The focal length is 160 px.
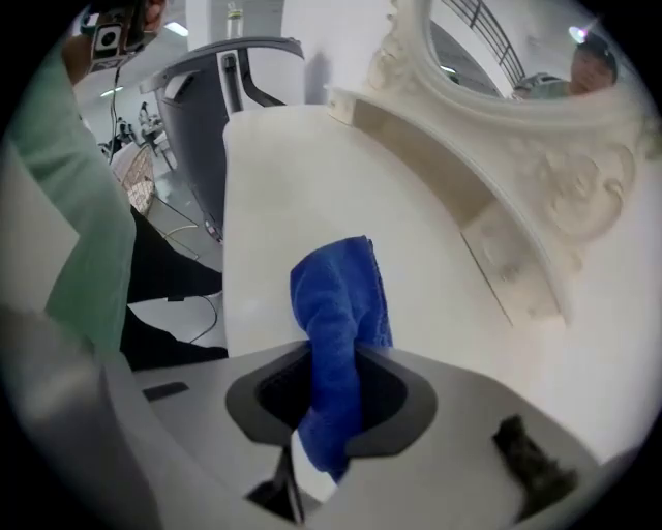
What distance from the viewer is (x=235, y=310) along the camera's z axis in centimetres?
11.6

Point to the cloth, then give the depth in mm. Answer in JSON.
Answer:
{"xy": [337, 300], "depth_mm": 101}

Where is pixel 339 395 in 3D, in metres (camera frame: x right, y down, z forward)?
(0.004, 0.077, 0.076)

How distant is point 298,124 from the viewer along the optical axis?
0.317 m

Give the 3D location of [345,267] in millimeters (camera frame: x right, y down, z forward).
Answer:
(9, 2, 112)

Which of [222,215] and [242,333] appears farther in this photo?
[222,215]

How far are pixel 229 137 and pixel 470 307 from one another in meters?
0.539

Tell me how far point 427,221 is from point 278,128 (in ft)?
1.270

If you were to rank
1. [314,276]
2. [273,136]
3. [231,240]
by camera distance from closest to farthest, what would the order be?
[314,276] < [231,240] < [273,136]

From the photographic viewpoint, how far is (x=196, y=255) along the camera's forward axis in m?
0.953

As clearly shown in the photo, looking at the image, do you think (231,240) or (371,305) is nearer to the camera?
(371,305)

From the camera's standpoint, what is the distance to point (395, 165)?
0.265 m

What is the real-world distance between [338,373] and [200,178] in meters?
0.954

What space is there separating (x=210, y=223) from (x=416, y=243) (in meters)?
1.143

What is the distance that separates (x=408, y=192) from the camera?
0.229m

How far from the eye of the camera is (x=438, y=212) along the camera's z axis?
0.216 m

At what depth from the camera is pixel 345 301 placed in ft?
0.334

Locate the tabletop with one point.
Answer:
(278, 177)

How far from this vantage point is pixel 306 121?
33.2cm
